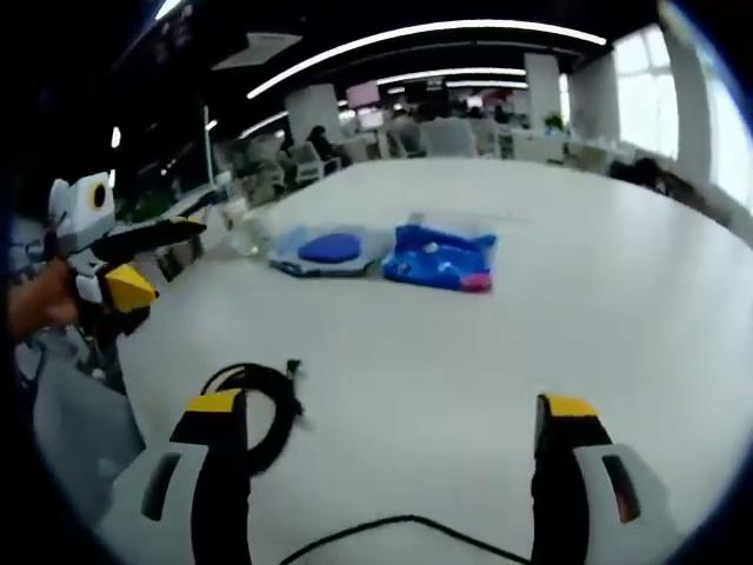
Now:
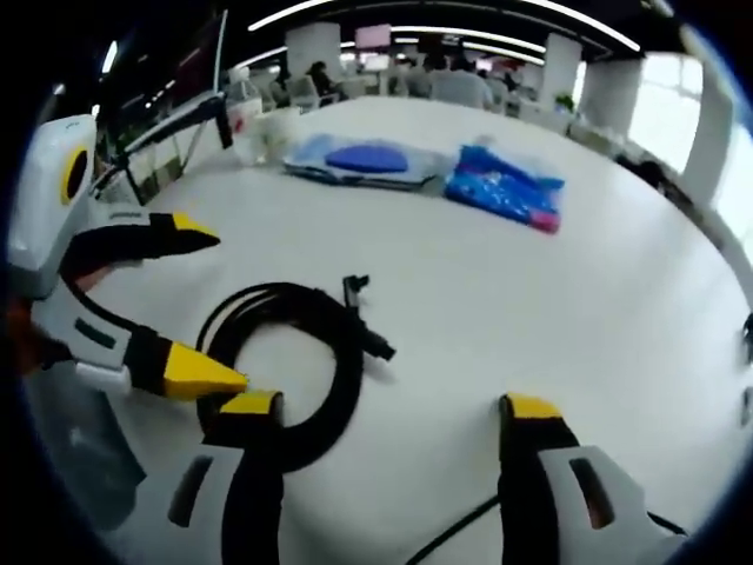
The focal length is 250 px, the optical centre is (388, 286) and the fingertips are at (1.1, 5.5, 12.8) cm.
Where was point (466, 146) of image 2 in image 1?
[399, 228]
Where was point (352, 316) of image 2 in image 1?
[289, 385]
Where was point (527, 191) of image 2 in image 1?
[462, 255]
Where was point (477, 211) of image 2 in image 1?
[412, 286]
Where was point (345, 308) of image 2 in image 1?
[286, 380]
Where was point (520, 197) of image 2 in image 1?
[453, 264]
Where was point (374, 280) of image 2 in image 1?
[311, 359]
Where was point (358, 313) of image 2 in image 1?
[293, 384]
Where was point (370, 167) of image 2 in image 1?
[329, 258]
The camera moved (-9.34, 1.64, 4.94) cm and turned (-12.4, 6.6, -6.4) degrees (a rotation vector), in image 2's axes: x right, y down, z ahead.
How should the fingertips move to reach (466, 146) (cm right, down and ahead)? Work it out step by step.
Match in image 1: (399, 228)
Lens distortion: too large to triangulate
Estimated depth ≈ 23.4 cm
Right of the camera ≈ 8.6 cm
Down from the camera ≈ -15.4 cm
Offset = (right, down, depth) - fingertips = (8.6, -15.4, 23.4) - (1.1, 5.5, 12.8) = (7.5, -20.9, 10.6) cm
Between the fingers? no
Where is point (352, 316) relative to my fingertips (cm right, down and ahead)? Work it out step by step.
Match in image 1: (289, 385)
Lens distortion: too large to triangulate
Estimated depth ≈ 13.8 cm
Right of the camera = (x - centre x) · depth / focal length = (352 - 388) · 13.8 / 250 = -2.0 cm
Down from the camera = (y - centre y) · depth / focal length = (316 - 286) · 13.8 / 250 = 1.7 cm
Offset = (right, down, depth) - fingertips = (-2.0, 1.7, 13.8) - (1.1, 5.5, 12.8) = (-3.1, -3.8, 1.0) cm
Between the fingers? no
